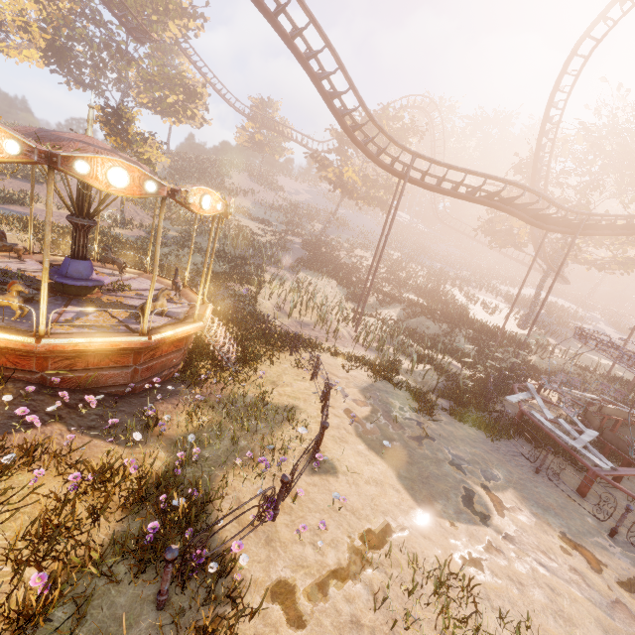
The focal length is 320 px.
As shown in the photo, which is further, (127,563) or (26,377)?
(26,377)

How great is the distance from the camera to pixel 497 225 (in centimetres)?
3073

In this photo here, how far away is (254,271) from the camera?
22.6m

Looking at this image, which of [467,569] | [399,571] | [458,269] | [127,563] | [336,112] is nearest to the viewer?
[127,563]

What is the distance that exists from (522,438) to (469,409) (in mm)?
2016

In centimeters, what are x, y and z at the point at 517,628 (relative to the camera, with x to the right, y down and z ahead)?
(299, 465, 475)

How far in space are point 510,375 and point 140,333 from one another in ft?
62.8

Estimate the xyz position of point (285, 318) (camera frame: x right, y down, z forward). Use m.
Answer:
(-1.69, 0.08, 16.61)

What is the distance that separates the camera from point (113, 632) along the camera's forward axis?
366 cm

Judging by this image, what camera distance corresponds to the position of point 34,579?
365 centimetres

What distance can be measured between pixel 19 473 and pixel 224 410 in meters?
4.11

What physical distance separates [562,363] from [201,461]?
26157mm

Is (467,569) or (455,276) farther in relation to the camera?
(455,276)

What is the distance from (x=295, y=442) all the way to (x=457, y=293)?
3489cm

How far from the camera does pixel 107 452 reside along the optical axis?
6113 mm

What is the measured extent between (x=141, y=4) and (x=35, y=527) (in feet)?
140

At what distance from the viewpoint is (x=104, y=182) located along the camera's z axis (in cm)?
601

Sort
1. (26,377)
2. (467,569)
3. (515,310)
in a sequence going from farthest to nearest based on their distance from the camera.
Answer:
(515,310) → (26,377) → (467,569)

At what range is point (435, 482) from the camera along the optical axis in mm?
7867

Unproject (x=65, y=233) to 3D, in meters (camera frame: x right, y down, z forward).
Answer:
(-13.05, -4.35, 16.47)

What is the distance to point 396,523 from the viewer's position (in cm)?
635

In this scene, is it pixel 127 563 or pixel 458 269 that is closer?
pixel 127 563

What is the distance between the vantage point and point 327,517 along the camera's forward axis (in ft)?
19.6
